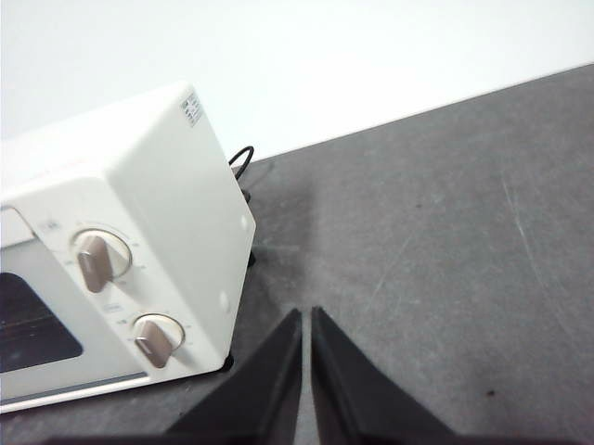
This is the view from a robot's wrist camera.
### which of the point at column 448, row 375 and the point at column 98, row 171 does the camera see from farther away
point at column 448, row 375

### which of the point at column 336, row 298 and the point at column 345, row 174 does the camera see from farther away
point at column 345, row 174

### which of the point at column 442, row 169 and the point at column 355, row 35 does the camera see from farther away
point at column 355, row 35

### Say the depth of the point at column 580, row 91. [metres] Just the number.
0.574

